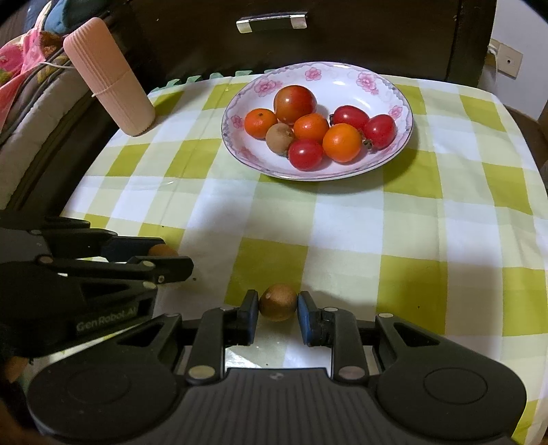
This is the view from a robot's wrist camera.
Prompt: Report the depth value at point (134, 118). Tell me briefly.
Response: Estimated at 27.8 cm.

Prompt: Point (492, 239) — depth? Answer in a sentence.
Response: I'd say 15.7 cm.

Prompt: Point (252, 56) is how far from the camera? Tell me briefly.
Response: Depth: 29.6 cm.

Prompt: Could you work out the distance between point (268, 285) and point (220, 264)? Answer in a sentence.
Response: My estimate is 4.4 cm.

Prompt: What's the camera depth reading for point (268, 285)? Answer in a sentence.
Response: It's roughly 18.8 cm from the lens.

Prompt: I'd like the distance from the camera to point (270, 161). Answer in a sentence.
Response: The camera is 22.1 cm from point (270, 161).

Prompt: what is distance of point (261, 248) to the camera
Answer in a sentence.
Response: Its depth is about 20.2 cm.

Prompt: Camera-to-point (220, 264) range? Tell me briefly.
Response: 20.2 cm or so.

